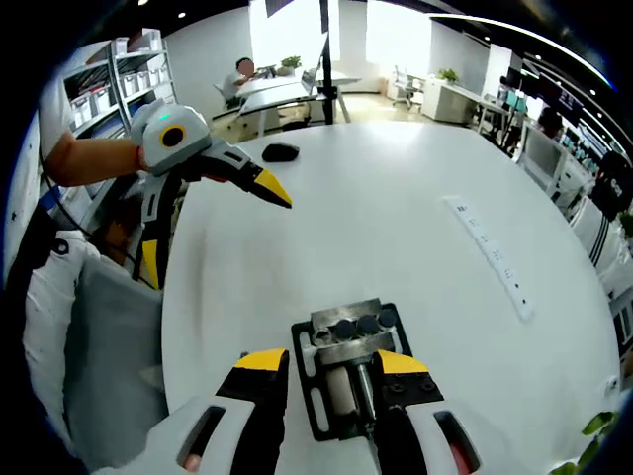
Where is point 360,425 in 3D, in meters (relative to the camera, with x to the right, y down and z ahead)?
(0.036, 0.177, 0.160)

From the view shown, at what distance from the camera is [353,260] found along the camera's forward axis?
312 millimetres

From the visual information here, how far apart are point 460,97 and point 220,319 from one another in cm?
434.5

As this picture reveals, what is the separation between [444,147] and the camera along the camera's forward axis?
0.553m

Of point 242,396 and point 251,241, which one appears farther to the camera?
point 251,241

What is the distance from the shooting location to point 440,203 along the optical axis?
38.8cm

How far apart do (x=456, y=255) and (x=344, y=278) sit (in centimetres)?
20.1

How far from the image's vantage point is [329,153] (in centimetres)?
49.9

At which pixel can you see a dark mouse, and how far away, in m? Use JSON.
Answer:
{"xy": [282, 150], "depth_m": 0.474}

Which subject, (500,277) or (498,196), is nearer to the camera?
(500,277)

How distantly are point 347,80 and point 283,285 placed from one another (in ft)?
6.573

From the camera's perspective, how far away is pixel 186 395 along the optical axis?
0.621 feet

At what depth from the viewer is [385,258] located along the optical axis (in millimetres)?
312

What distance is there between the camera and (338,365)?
193 mm

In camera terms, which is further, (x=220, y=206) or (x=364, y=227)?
(x=220, y=206)

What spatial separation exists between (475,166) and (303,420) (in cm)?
74.8

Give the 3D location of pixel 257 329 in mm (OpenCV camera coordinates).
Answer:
(-89, 100, 253)

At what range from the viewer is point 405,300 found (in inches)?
10.70

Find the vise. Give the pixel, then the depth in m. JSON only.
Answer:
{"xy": [326, 391], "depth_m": 0.196}
